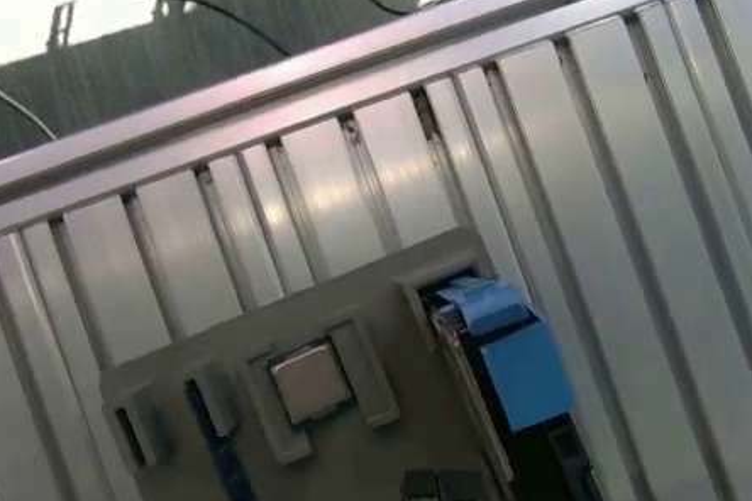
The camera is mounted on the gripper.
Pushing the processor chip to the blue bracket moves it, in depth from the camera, closer
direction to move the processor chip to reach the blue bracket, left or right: right
